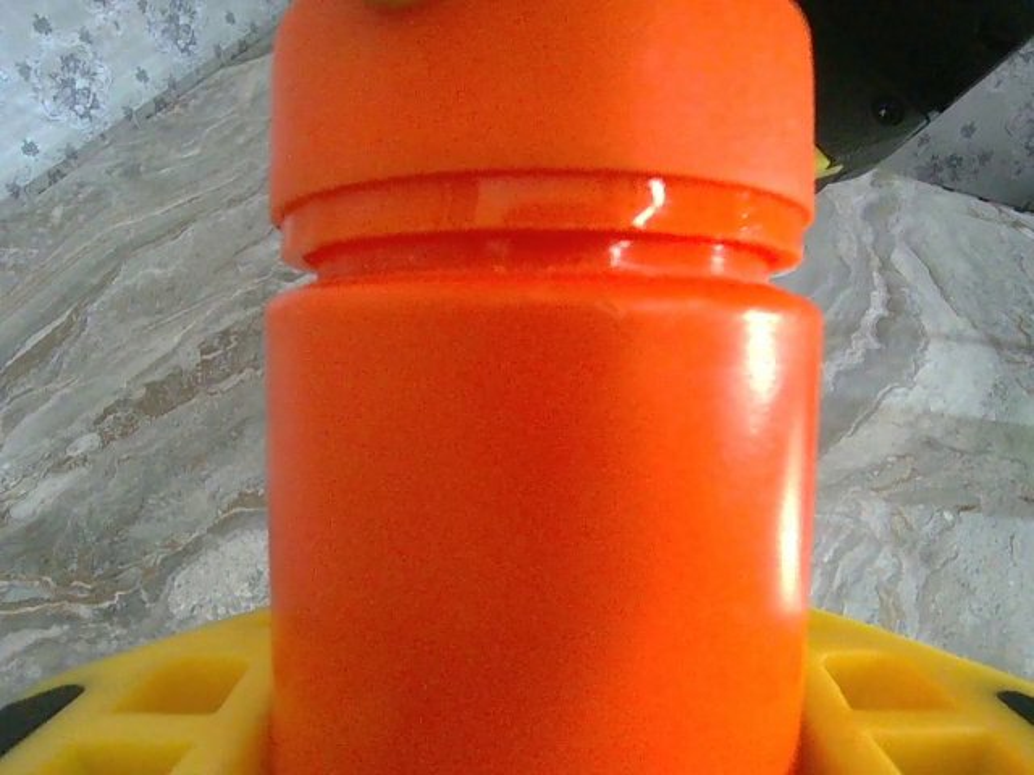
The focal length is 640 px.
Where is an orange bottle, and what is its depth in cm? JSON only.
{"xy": [543, 372], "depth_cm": 4.7}
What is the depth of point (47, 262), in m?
0.429
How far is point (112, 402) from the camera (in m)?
0.369
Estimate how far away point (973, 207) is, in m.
0.515
